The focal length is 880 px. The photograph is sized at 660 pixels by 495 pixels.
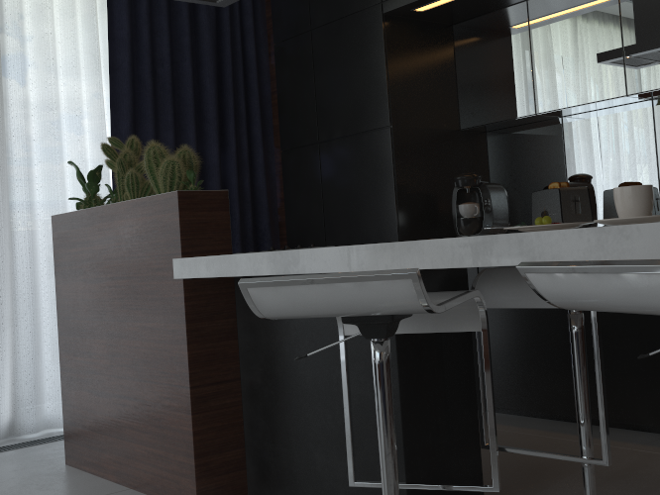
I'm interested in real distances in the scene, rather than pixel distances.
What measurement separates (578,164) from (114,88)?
7.55ft

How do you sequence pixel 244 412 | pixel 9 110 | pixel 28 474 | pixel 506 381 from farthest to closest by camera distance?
pixel 9 110 → pixel 506 381 → pixel 28 474 → pixel 244 412

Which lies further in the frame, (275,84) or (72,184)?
(275,84)

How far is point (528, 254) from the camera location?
1.56 meters

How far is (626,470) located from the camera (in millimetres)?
2707

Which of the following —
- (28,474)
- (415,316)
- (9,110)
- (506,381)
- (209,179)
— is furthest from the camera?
(209,179)

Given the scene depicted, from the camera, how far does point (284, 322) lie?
256 centimetres

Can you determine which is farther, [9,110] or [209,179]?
[209,179]

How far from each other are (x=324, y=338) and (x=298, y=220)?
2418 millimetres

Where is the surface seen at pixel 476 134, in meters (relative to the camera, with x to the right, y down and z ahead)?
(0.76, -0.59, 4.51)

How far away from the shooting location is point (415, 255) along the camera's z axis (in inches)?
71.0

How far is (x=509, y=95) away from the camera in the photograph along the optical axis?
4.17 meters

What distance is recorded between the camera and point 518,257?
1584mm

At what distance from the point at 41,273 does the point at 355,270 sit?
8.76ft

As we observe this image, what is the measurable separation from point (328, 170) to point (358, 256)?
264cm

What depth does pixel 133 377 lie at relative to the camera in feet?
9.72

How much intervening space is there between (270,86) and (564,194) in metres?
1.94

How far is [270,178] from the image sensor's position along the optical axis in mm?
4942

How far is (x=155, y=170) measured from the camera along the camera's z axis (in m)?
2.82

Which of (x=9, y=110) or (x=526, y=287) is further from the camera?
(x=9, y=110)

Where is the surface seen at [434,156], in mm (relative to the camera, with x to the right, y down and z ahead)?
(521, -452, 4324)

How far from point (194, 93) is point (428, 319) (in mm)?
2921

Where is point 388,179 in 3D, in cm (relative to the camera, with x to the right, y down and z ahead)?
(28, -33, 418)
